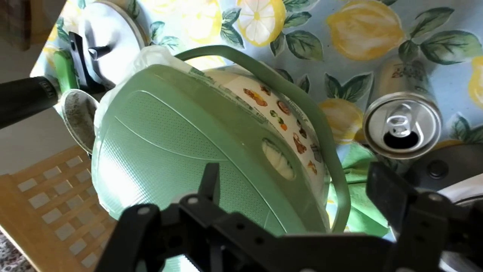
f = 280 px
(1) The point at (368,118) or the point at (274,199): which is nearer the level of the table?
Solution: The point at (368,118)
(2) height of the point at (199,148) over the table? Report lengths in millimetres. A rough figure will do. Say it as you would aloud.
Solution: Two hundred seven millimetres
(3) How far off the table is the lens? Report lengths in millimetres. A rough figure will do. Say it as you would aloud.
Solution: Three hundred sixty-nine millimetres
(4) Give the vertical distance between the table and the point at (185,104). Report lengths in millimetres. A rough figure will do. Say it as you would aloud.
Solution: One hundred ninety-eight millimetres
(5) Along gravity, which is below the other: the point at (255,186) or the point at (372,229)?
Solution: The point at (372,229)
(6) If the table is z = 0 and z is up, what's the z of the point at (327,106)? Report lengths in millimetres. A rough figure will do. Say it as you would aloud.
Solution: Zero millimetres
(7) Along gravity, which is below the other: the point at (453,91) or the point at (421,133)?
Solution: The point at (453,91)
